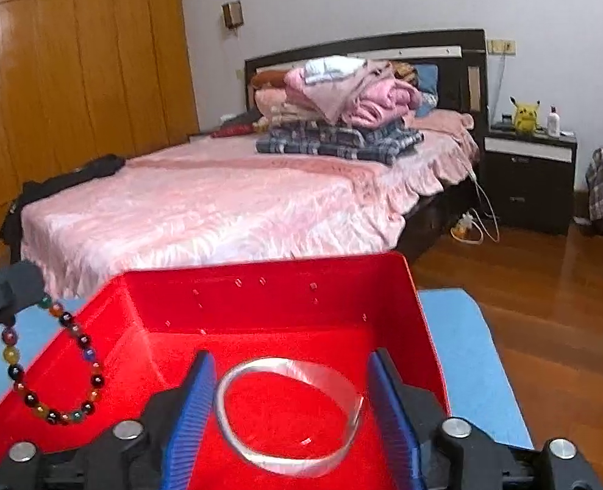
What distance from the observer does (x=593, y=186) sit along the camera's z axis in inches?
56.73

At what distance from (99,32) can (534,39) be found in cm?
330.5

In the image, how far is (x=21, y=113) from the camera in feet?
7.314

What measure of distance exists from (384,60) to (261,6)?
48.04 inches

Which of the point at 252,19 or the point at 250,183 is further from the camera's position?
the point at 252,19

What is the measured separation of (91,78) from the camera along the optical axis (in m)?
2.644

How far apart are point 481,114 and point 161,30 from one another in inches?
117.20

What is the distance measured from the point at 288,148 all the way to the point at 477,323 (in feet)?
3.918

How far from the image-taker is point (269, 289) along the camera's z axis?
0.301 m

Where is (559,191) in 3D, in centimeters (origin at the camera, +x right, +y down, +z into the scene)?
(122.5, -26.6, 146.2)

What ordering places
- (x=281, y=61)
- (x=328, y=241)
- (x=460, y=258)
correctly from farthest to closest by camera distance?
(x=281, y=61), (x=460, y=258), (x=328, y=241)

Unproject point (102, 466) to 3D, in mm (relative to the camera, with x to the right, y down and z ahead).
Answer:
(-37, 41, 54)

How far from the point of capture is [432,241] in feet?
5.251

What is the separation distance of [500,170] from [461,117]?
1.301ft

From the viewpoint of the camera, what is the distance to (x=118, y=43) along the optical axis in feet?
9.004

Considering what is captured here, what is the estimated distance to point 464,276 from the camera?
1.335 metres

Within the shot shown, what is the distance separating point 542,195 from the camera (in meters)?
1.524

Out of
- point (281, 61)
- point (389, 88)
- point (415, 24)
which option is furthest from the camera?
point (281, 61)

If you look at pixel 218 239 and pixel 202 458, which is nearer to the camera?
pixel 202 458

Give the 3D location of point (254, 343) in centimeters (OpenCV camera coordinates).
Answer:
(-3.9, 8.3, 30.6)

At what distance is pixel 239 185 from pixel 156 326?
754 mm

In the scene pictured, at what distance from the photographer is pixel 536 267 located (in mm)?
1319

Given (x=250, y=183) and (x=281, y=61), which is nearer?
(x=250, y=183)
